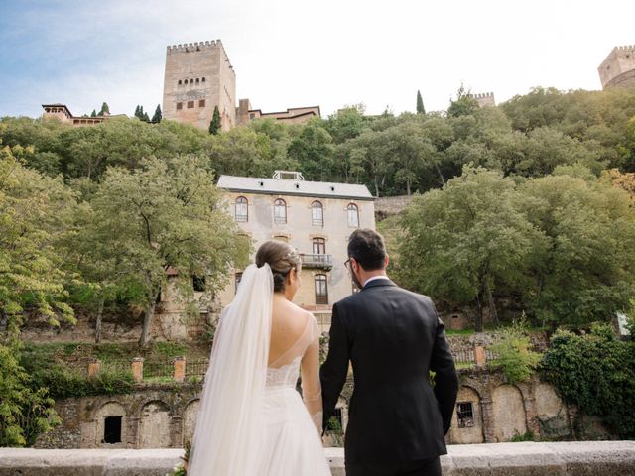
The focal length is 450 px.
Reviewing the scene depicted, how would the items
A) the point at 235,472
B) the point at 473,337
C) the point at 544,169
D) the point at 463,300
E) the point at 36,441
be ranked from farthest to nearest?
1. the point at 544,169
2. the point at 463,300
3. the point at 473,337
4. the point at 36,441
5. the point at 235,472

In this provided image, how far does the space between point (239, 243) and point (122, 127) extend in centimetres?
2599

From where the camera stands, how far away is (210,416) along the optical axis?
3.18 metres

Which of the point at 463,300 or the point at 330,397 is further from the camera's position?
the point at 463,300

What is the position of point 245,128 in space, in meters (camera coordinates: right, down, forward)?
(-9.24, -14.08, 57.53)

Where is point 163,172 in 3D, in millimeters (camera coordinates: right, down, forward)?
(-8882, -3798, 25781)

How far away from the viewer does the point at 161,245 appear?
946 inches

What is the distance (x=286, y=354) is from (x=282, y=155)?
47833 mm

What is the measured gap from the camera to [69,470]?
3.98 m

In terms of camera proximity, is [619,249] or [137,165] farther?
[137,165]

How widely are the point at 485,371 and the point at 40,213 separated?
1909 centimetres

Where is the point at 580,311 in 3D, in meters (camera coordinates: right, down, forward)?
(14.51, 4.07, 24.67)

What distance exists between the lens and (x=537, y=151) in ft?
141

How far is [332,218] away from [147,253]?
14558 millimetres

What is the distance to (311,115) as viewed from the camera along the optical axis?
76.4 m

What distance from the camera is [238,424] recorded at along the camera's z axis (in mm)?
3055

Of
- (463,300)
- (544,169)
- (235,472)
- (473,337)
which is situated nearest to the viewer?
(235,472)

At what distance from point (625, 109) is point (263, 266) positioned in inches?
2290

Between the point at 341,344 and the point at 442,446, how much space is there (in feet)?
2.92

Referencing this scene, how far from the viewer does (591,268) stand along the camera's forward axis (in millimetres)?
26859

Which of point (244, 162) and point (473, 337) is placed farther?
point (244, 162)

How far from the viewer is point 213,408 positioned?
319 cm

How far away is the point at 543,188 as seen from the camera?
31172mm
